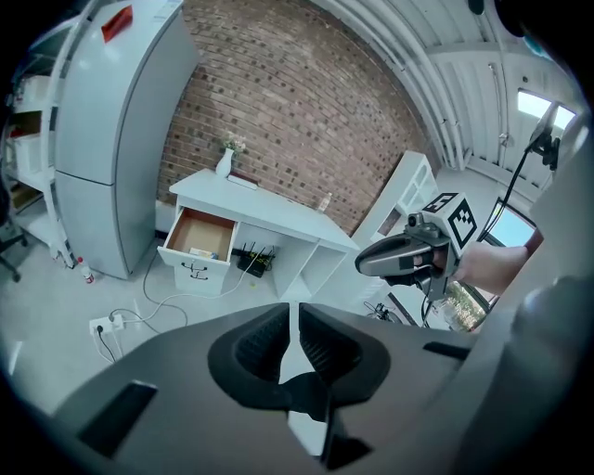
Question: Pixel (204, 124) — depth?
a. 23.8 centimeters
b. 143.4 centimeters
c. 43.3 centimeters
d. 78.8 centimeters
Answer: d

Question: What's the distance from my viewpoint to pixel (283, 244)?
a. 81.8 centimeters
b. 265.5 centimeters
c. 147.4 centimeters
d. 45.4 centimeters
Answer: c

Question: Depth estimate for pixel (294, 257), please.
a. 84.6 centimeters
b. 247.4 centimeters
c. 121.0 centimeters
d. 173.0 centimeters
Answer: c

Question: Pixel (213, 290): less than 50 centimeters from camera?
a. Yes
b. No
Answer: b

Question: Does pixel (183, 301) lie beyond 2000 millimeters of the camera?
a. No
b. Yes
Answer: a

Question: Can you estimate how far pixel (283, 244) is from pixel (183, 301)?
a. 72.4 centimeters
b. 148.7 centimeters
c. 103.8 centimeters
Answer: c

